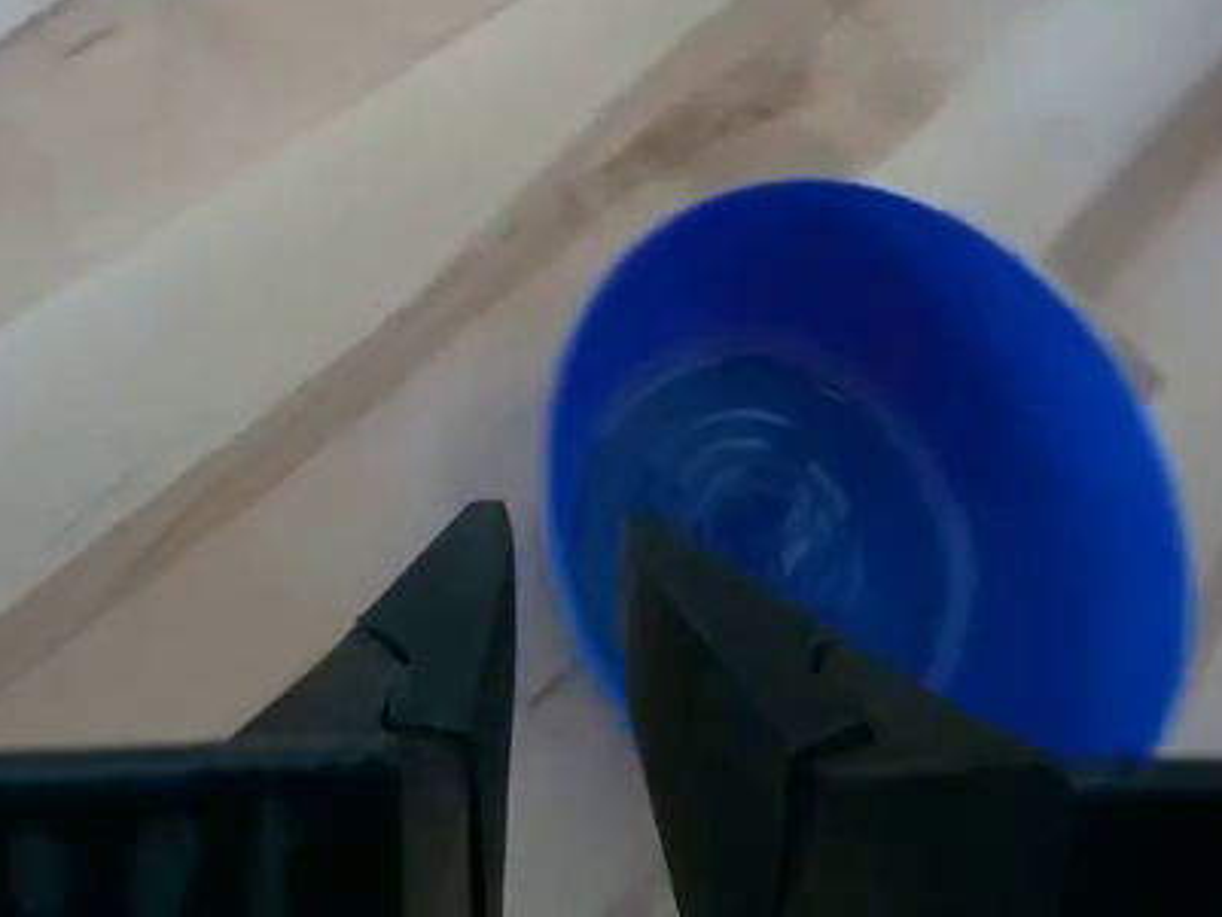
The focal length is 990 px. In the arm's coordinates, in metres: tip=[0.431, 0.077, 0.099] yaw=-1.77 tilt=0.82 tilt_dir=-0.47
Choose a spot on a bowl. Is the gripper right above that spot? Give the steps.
Bowl: at (879, 492)
Spot straight below the gripper: (420, 660)
Gap right in the image ≈ 0.096 m
Gap up in the image ≈ 0.038 m
Image right, in the arm's axes = (cos(yaw), sin(yaw)) = (cos(-1.77), sin(-1.77)) = (-0.198, -0.980)
Image up, in the arm's axes = (-sin(yaw), cos(yaw)) = (0.980, -0.198)
Move = gap right × image right + gap up × image up = 0.096 × (-0.198, -0.980) + 0.038 × (0.980, -0.198) = (0.018, -0.102) m
Goal = tip + move = (0.431, 0.077) + (0.018, -0.102) = (0.449, -0.025) m
Distance to move = √(0.018² + (-0.102)²) = 0.104 m
Lined up (within 0.02 m)? 0.104 ≥ 0.02, so no
